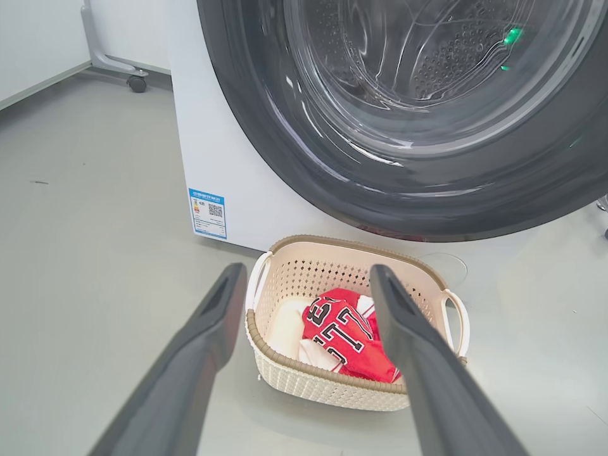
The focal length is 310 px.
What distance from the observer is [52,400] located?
0.360 m

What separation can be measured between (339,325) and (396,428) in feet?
0.643

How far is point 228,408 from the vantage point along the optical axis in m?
0.408

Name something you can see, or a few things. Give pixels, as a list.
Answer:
- washing machine (237, 158)

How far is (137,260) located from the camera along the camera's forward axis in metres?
0.526

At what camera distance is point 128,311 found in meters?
0.462

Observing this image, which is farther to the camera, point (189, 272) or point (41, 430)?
point (189, 272)

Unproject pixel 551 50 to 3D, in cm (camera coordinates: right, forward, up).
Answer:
(27.2, 32.9, 19.5)

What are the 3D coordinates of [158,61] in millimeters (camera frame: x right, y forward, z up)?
(-458, 1008, 529)

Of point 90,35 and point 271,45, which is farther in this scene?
point 90,35

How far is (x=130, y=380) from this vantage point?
1.305 ft

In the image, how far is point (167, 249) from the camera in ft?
1.828

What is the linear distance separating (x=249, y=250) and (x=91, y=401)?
0.326 metres

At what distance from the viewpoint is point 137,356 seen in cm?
42.1

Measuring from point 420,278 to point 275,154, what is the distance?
0.281 metres

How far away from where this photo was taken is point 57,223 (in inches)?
20.93

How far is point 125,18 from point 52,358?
999 millimetres

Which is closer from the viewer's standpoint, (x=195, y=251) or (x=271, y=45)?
(x=271, y=45)
